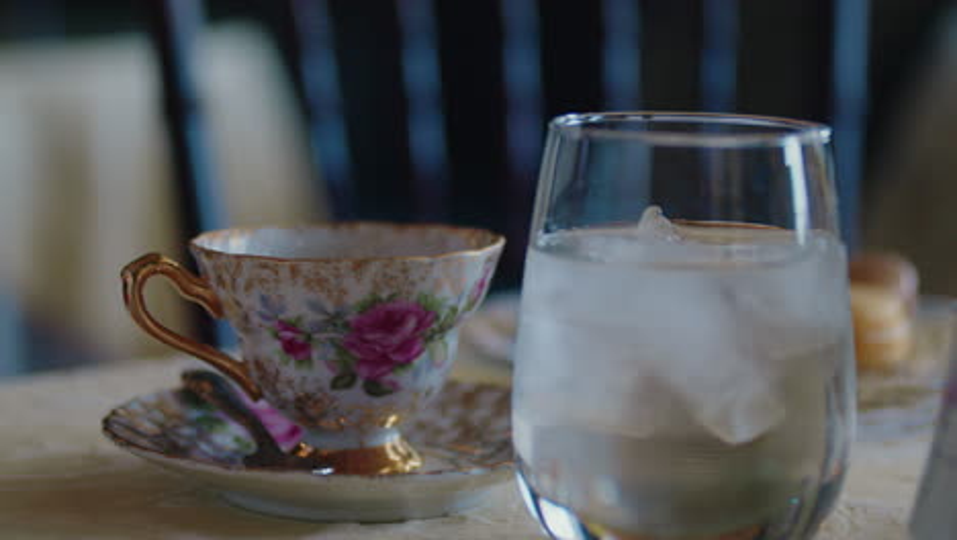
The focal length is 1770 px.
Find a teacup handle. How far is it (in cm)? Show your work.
Pixel: (189, 293)
Opposite edges: (131, 262), (258, 397)
Size in the image = √((258 - 131)² + (397 - 262)²) = 185 px
Physical size ≈ 5.6 cm
Distance from the camera = focal length · physical size / size in the image = 1770 · 5.6 / 185 = 53.6 cm
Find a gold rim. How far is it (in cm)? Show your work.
Pixel: (383, 226)
Opposite edges: (191, 242), (502, 238)
Size in the image = √((502 - 191)² + (242 - 238)²) = 311 px
Physical size ≈ 9.7 cm
Distance from the camera = focal length · physical size / size in the image = 1770 · 9.7 / 311 = 55.2 cm
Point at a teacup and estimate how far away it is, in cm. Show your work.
Pixel: (332, 326)
Opposite edges: (123, 297), (454, 338)
Size in the image = √((454 - 123)² + (338 - 297)²) = 334 px
Physical size ≈ 10.0 cm
Distance from the camera = focal length · physical size / size in the image = 1770 · 10.0 / 334 = 53.0 cm
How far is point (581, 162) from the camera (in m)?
0.449
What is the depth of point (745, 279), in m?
0.432
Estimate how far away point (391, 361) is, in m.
0.534
